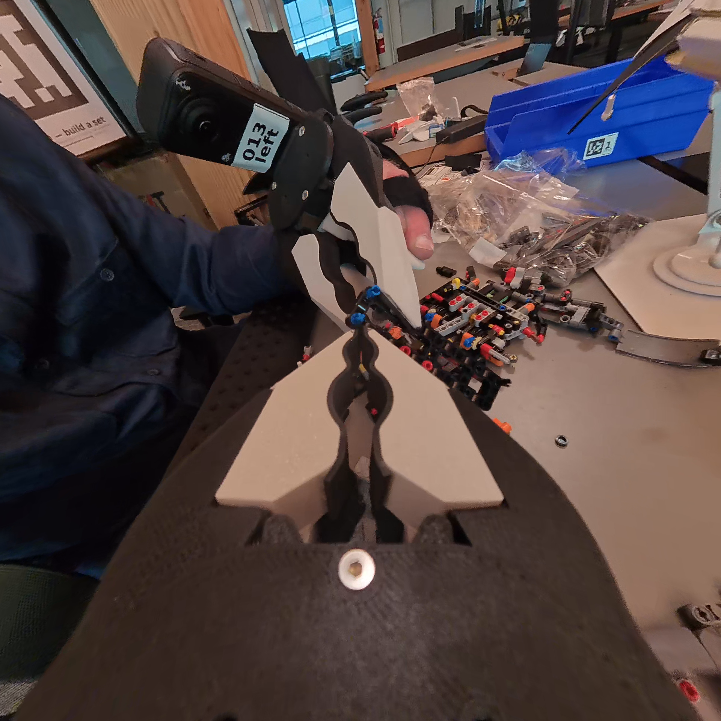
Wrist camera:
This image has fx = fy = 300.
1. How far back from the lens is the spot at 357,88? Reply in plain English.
The spot at 357,88 lies at roughly 177.5in from the camera.
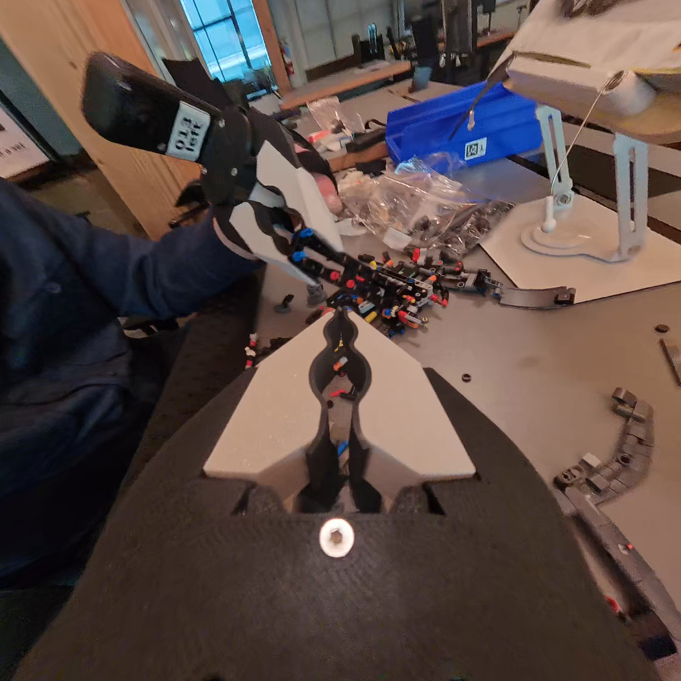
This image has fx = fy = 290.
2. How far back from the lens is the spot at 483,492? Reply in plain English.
The spot at 483,492 lies at roughly 2.4in from the camera.
